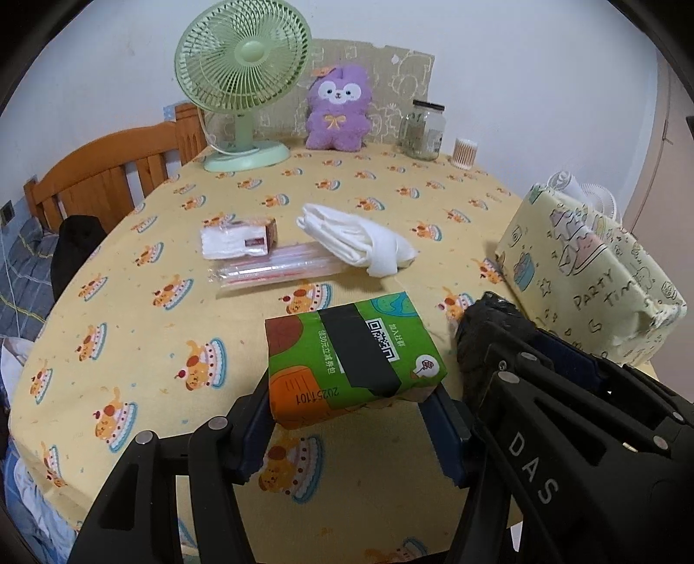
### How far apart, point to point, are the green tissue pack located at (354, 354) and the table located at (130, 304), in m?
Just about 0.201 meters.

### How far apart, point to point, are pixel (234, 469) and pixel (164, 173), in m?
Just about 0.801 meters.

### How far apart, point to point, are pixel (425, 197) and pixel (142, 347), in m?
Just about 0.379 meters.

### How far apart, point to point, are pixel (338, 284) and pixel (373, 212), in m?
Just about 0.136 meters.

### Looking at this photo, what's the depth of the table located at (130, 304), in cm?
Close to 17.2 centimeters.

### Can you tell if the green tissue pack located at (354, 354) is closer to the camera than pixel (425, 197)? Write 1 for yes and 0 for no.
1

